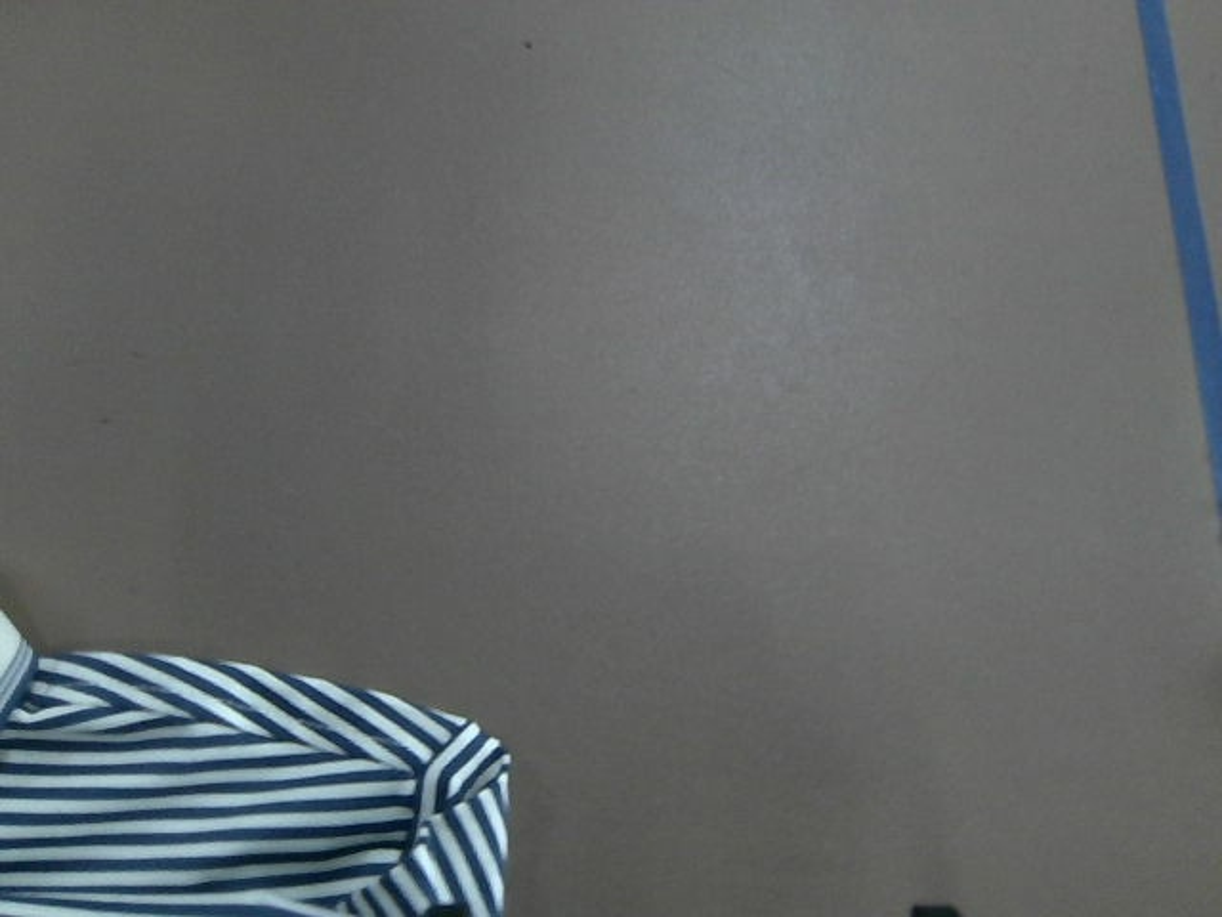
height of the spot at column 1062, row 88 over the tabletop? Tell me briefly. The spot at column 1062, row 88 is 0.0 centimeters above the tabletop.
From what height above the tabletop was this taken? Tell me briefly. The camera is 26.2 centimeters above the tabletop.
